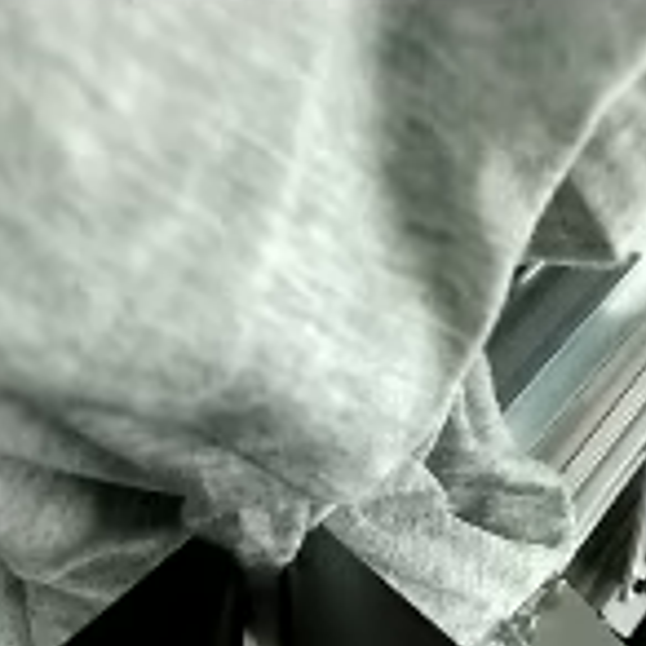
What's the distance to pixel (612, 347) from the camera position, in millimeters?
About 436 mm from the camera.

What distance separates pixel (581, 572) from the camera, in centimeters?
Approximately 52.5 cm.

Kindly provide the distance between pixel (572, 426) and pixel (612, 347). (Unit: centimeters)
Straight line: 3.9 cm.

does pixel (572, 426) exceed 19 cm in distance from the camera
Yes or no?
yes

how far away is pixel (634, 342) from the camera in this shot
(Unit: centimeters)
Close to 47.6 cm.

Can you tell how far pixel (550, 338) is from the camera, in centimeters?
It's about 38.6 cm away.

